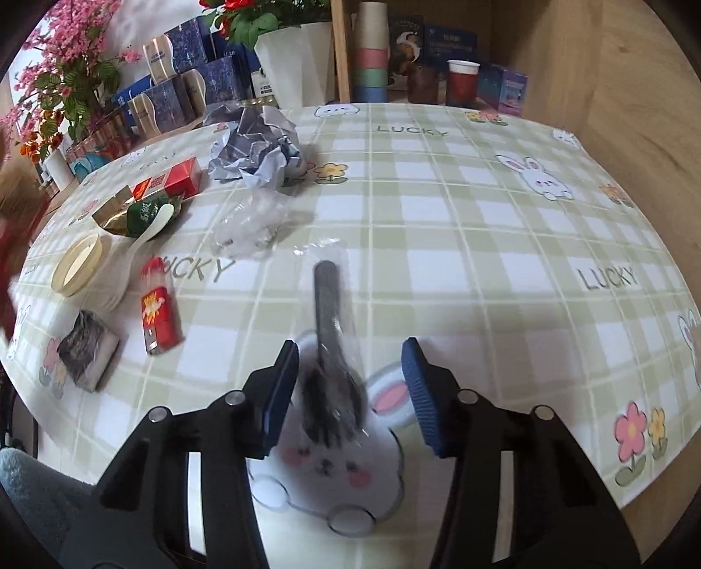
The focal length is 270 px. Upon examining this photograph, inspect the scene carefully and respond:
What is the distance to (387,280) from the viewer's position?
0.516ft

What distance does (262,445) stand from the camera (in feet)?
0.202

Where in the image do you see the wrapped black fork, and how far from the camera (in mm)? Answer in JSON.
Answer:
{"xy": [331, 350], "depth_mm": 131}

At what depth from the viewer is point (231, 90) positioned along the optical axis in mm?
558

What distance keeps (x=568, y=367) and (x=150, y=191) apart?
37.8 centimetres

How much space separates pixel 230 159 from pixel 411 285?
21.0 centimetres

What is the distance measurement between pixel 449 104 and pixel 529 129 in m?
0.187

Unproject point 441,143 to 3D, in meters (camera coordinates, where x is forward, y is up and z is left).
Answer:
(0.277, 0.162, -0.107)

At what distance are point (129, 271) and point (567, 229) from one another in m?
0.389

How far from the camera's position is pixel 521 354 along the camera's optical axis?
0.121m

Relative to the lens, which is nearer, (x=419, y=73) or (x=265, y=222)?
(x=265, y=222)

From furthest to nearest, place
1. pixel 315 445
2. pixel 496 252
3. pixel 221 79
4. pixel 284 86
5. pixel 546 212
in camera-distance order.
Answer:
1. pixel 221 79
2. pixel 284 86
3. pixel 546 212
4. pixel 496 252
5. pixel 315 445

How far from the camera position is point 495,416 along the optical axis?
2.55 inches

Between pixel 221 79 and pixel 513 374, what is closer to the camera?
pixel 513 374

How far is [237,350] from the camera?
0.438ft

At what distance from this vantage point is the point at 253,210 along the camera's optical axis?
182mm

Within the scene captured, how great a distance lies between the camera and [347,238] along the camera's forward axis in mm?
181

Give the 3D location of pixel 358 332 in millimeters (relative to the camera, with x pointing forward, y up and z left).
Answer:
(137, -27, -4)
